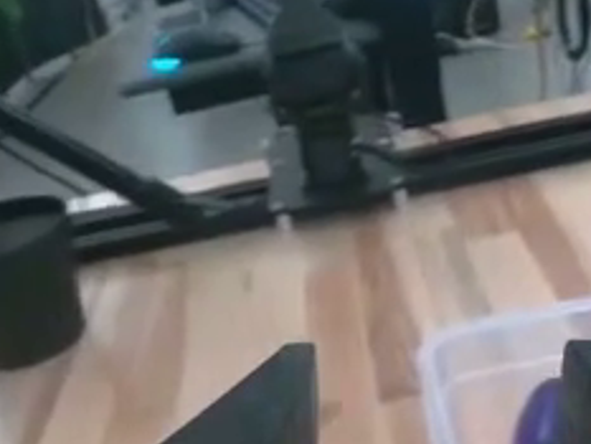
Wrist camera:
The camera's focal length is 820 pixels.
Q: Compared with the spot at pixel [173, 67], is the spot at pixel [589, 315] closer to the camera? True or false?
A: true
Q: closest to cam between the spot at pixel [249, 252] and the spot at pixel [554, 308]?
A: It's the spot at pixel [554, 308].
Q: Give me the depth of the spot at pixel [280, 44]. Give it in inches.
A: Approximately 27.2 in.
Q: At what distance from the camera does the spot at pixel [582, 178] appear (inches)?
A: The depth is 28.1 in.
